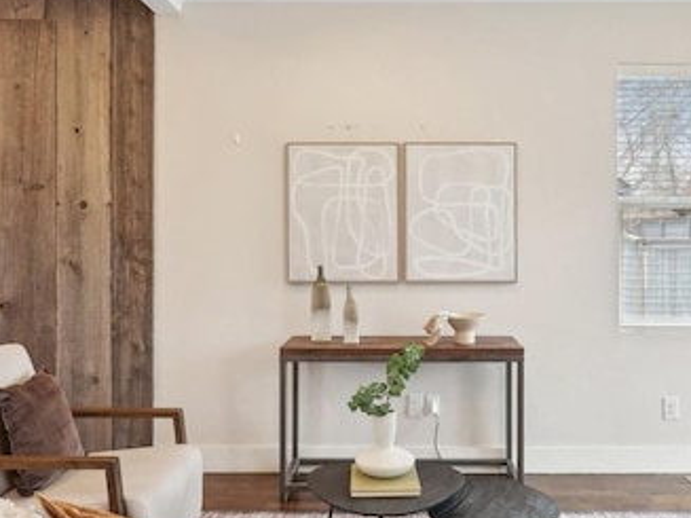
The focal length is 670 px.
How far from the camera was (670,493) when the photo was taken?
3094mm

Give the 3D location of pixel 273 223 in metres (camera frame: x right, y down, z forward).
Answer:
(-0.36, -0.20, 3.68)

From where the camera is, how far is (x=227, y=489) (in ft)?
11.5

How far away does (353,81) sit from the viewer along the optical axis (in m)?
3.58

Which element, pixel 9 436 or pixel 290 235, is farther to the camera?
pixel 290 235

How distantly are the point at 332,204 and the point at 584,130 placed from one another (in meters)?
1.41

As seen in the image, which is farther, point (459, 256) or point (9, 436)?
point (459, 256)

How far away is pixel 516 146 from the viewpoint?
136 inches

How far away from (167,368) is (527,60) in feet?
8.30

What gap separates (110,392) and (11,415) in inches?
51.5

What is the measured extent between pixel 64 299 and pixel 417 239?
187 centimetres

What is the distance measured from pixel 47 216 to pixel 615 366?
3109mm

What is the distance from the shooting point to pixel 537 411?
3491 mm

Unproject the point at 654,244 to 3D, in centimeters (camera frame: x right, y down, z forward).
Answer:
(168, -8, 341)

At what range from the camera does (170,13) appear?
3665 mm

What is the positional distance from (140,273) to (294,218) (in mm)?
859

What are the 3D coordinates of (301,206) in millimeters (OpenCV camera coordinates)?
(-217, -286, 3629)

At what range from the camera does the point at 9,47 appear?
12.4 feet

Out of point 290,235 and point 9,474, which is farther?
point 290,235

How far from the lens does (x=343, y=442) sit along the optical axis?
12.0ft

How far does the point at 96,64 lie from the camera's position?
3.73m
